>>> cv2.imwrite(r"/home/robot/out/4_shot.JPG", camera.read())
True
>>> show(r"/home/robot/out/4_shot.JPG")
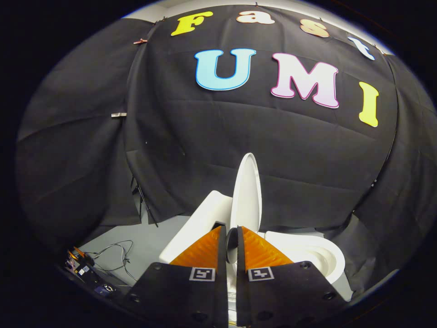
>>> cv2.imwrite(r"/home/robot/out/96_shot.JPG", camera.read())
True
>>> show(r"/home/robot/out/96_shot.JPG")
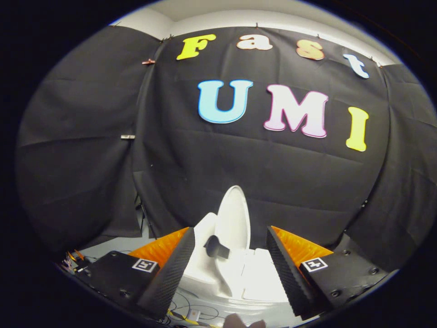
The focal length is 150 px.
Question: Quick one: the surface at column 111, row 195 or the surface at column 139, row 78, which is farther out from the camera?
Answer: The surface at column 111, row 195

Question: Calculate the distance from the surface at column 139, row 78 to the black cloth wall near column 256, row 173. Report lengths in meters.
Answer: 1.166 m

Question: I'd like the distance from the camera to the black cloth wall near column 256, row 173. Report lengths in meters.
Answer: 0.872 m

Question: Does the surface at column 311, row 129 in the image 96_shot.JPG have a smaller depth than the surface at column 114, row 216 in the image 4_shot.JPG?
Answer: Yes

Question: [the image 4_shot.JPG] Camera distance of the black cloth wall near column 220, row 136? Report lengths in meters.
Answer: 0.828 m

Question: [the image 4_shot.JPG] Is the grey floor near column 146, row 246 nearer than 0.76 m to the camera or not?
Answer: No

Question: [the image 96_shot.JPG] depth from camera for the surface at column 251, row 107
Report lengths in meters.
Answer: 0.777 m

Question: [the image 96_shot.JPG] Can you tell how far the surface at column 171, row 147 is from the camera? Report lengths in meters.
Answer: 0.998 m

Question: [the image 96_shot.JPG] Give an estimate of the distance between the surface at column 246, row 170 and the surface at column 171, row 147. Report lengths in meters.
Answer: 0.543 m

